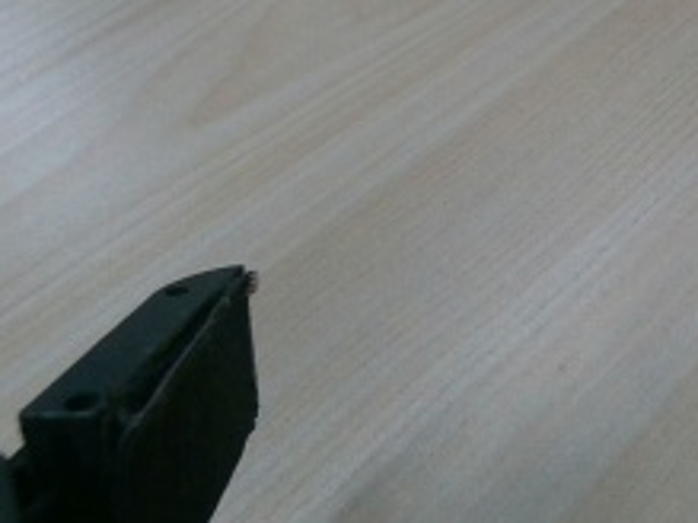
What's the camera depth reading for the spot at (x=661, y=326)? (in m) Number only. 0.135
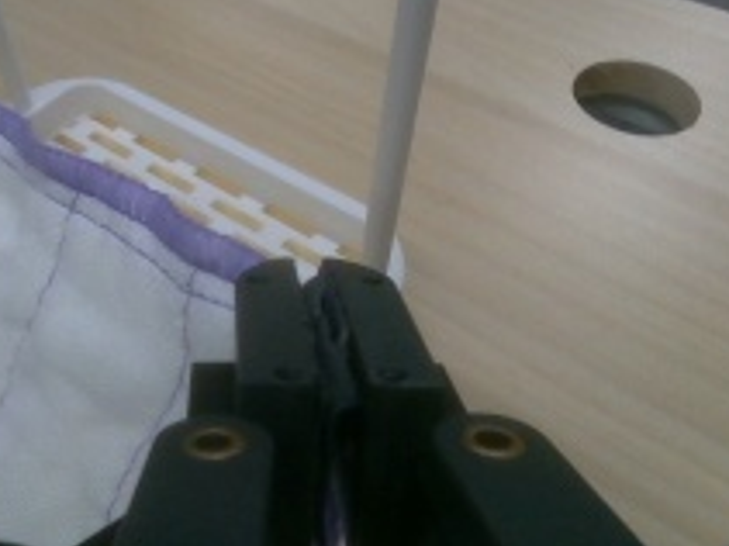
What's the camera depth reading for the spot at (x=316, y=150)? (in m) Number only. 0.302
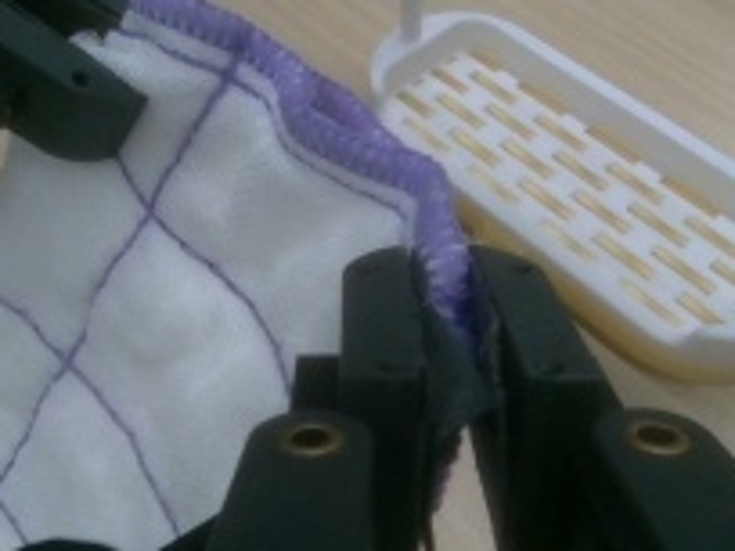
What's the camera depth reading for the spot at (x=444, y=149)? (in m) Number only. 0.269
